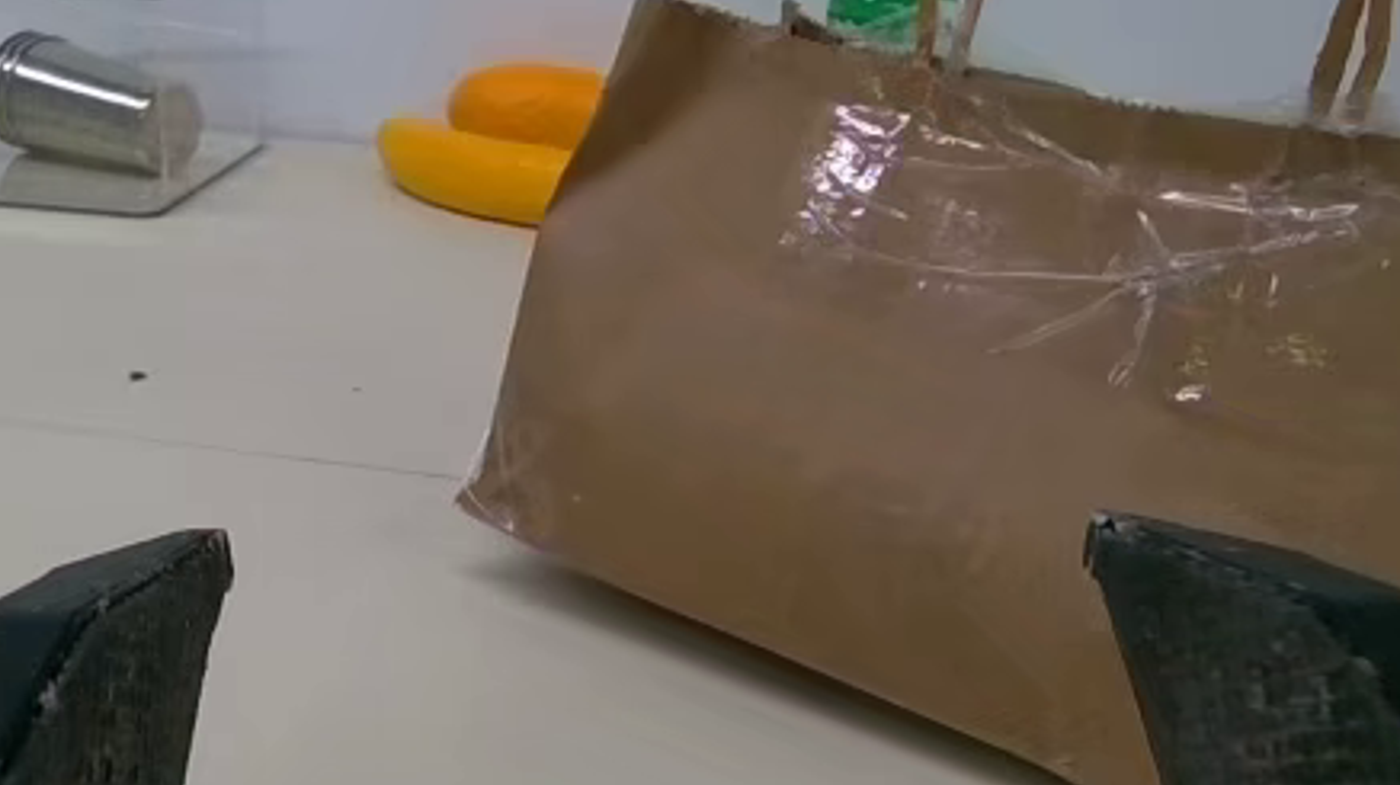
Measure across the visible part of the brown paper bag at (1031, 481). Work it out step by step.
Actual span ≈ 13.2 cm
Edges: (984, 738), (1101, 101)
Span in the image = √((1101 − 984)² + (738 − 101)²) = 648 px
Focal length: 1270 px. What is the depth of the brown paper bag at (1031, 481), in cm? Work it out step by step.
Depth = focal length × actual span / span in the image = 1270 × 13.2 / 648 = 25.9 cm
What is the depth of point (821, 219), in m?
0.275
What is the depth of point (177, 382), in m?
0.403
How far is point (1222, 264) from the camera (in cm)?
24.3
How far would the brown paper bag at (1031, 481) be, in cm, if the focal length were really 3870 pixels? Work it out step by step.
Depth = focal length × actual span / span in the image = 3870 × 13.2 / 648 = 78.8 cm
